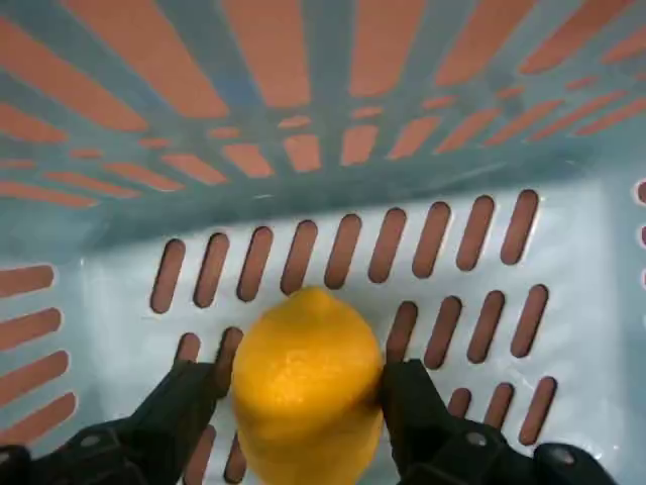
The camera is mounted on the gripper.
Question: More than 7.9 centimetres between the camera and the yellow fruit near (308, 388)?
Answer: yes

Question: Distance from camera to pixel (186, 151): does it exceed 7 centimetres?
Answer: yes

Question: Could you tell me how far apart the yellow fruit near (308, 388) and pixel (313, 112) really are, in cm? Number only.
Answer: 8.4

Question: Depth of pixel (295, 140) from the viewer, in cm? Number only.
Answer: 12.4

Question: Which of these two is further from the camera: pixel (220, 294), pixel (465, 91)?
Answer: pixel (220, 294)

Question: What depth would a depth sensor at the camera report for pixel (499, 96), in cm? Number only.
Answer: 11.0

